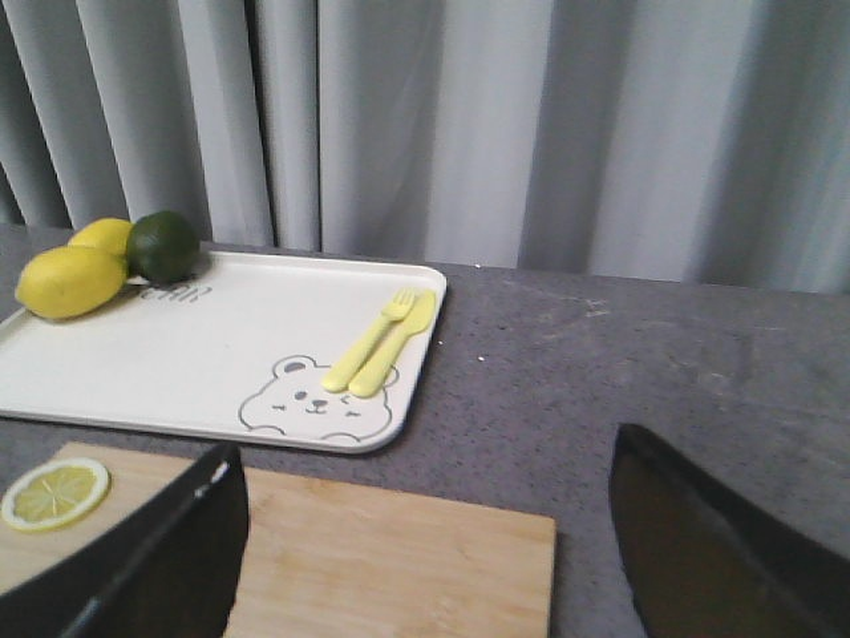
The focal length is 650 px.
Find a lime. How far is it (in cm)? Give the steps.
Position in the image: (164, 239)
Endpoints: (163, 212), (163, 283)
Apparent size = 283 - 212 = 71 px
Real size ≈ 7.1 cm
Distance from the camera = focal length × real size / apparent size = 650 × 7.1 / 71 = 65.0 cm
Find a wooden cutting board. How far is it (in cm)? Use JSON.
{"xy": [347, 558], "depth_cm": 36.2}
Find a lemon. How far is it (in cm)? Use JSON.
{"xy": [57, 492], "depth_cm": 40.2}
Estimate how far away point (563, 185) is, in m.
0.675
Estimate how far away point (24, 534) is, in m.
0.379
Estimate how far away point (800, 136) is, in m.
0.611
